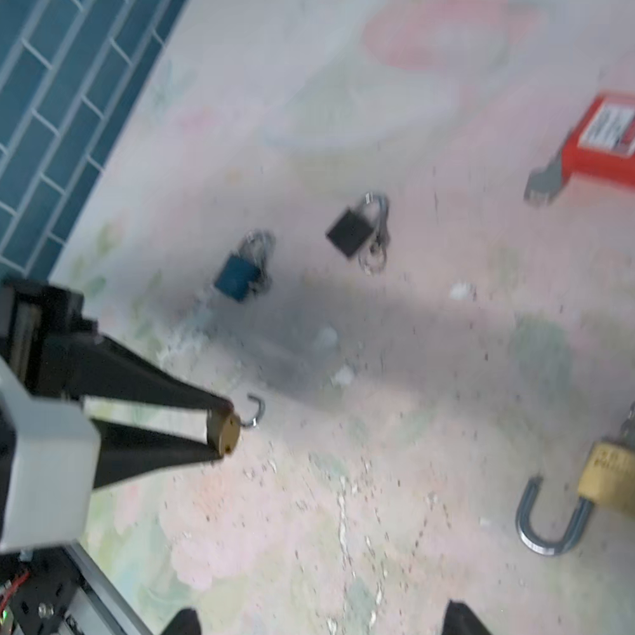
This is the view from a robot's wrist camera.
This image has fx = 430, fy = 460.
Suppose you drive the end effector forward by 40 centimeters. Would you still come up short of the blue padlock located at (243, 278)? nope
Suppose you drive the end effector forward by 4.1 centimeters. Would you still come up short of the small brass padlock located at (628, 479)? yep
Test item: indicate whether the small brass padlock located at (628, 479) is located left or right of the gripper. right
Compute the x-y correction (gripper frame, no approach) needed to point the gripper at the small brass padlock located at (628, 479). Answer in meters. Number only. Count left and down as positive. -0.150, 0.042
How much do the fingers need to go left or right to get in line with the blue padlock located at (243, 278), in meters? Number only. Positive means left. 0.058
